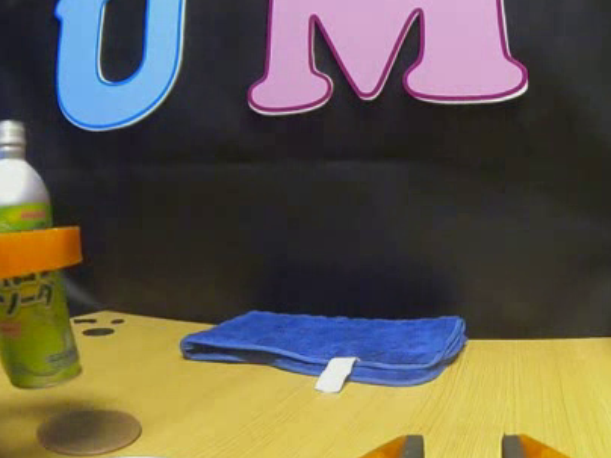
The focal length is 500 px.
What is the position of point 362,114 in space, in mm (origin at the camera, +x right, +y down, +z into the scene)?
(70, -172, 626)

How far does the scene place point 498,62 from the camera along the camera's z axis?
538mm

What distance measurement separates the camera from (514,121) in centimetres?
55.5

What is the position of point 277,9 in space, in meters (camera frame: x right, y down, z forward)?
(-0.060, -0.344, 0.624)

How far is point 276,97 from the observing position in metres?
0.658

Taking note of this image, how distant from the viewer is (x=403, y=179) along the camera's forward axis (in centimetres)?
63.0

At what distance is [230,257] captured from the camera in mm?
758

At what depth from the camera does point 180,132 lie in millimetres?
725

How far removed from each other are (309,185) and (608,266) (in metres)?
0.437

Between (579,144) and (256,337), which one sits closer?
(579,144)

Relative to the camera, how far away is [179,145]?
0.733m

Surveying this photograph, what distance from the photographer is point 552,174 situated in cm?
55.6

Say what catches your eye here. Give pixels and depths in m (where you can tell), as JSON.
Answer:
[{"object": "bottle", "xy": [20, 292]}, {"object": "blue cloth", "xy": [324, 343], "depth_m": 0.626}, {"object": "coaster", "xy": [88, 433], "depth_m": 0.380}]

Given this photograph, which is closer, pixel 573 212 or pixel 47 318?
pixel 47 318

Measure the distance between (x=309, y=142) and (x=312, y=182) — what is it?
6.2 cm

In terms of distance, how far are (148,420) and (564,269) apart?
1.808 feet

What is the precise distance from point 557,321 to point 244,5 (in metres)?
0.691
